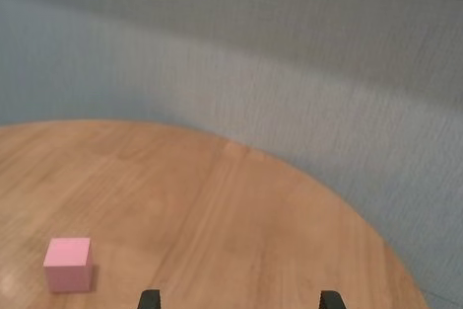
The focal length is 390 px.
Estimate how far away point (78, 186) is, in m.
0.415
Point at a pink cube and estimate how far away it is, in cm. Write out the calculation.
Location: (68, 265)
Edge pixels: (67, 237), (69, 292)
Size in the image = √((69 - 67)² + (292 - 237)²) = 55 px
Physical size ≈ 4.1 cm
Depth = focal length · physical size / size in the image = 390 · 4.1 / 55 = 29.1 cm
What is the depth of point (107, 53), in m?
0.563
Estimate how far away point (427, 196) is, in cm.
43.5
